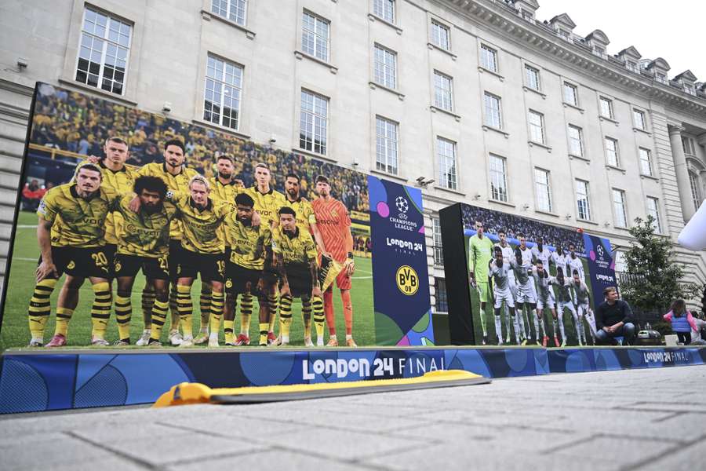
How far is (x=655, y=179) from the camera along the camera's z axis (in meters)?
31.2

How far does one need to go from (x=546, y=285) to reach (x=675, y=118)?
1118 inches

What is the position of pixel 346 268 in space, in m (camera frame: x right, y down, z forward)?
(-0.17, 0.85, 11.35)

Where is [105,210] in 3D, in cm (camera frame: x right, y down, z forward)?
(-446, -45, 800)

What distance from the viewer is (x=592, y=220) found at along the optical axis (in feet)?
88.6

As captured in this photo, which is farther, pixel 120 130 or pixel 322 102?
pixel 322 102

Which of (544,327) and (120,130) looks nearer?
(120,130)

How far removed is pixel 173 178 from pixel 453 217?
7.92 m

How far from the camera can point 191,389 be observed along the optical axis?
11.2ft

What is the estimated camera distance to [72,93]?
8.06 metres

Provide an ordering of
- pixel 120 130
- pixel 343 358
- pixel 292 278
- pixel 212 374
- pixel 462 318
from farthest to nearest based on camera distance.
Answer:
pixel 462 318, pixel 292 278, pixel 120 130, pixel 343 358, pixel 212 374

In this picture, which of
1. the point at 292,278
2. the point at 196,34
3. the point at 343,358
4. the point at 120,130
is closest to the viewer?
the point at 343,358

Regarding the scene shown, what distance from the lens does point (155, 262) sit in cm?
853

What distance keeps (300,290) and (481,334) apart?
5.52 meters

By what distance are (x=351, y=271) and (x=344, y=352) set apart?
4.77 metres

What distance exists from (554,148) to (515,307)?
16.0 meters

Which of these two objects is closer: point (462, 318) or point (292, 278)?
point (292, 278)

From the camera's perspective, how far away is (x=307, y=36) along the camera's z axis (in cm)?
1892

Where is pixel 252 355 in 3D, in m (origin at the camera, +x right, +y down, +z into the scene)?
(-1.34, 1.59, 5.89)

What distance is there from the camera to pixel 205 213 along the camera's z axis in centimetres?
919

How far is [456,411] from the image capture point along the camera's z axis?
2445 millimetres

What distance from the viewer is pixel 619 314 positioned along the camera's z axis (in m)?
12.8

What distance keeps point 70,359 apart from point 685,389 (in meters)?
5.89
